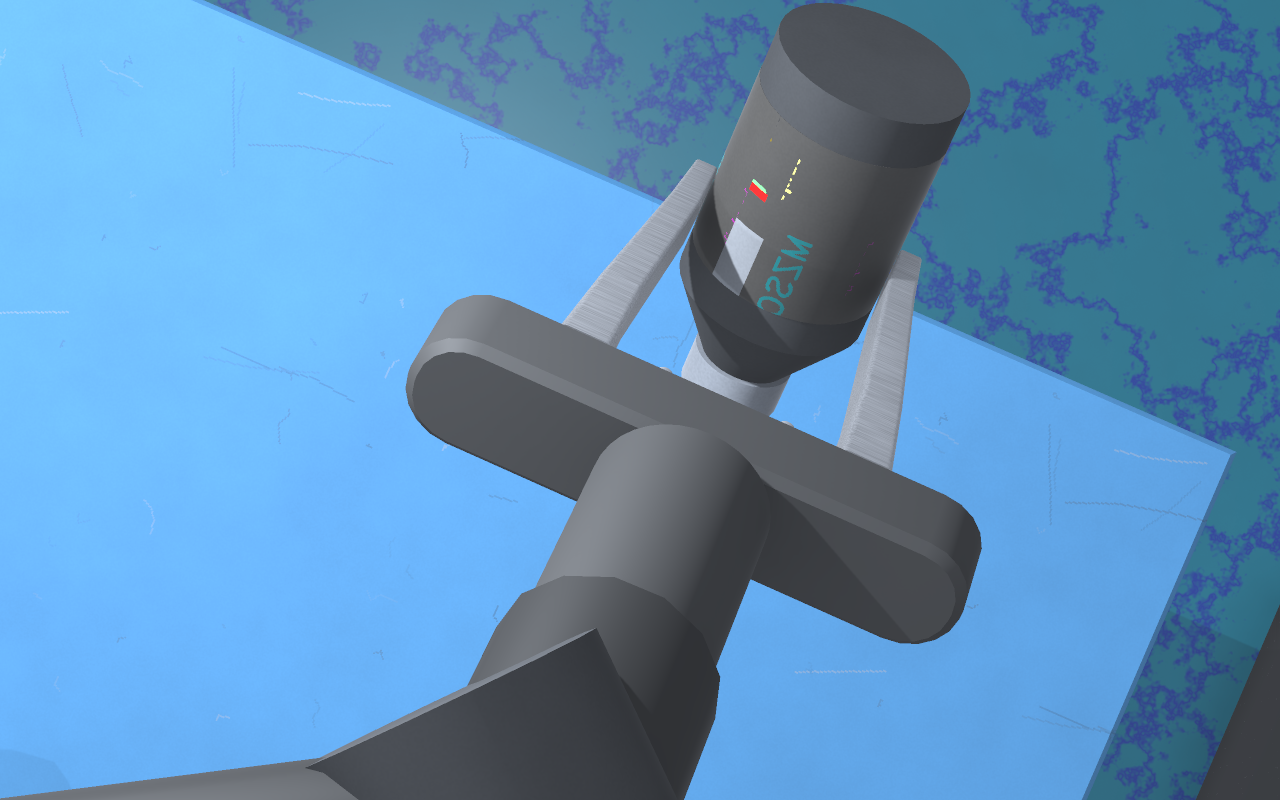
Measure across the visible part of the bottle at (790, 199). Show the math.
True size ≈ 5.6 cm
Endpoints: (718, 167), (900, 248)
Size in the image = sqrt((900 - 718)^2 + (248 - 167)^2) = 199 px
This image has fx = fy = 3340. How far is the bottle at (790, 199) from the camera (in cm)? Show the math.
Depth = focal length * true size / size in the image = 3340 * 5.6 / 199 = 94.0 cm
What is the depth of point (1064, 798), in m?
1.224
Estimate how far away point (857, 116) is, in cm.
89.8
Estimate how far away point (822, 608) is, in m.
0.844
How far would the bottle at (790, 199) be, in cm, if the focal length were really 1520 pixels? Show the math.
Depth = focal length * true size / size in the image = 1520 * 5.6 / 199 = 42.8 cm
